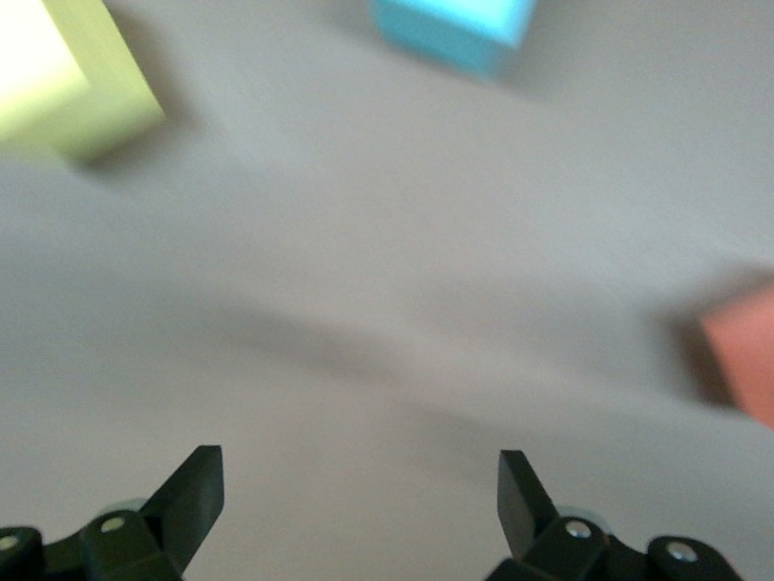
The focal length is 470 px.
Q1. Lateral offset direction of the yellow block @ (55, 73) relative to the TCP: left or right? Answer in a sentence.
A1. Measured against the claw, the yellow block @ (55, 73) lies left.

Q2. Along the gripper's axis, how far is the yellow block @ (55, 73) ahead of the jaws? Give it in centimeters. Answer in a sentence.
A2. Looking down the gripper's axis, the fingertips are behind the yellow block @ (55, 73) by 4 centimetres.

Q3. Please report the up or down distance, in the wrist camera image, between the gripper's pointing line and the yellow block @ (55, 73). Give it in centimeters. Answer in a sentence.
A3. Seen from the wrist camera, the yellow block @ (55, 73) sits off the gripper axis vertically, at 15 centimetres up.

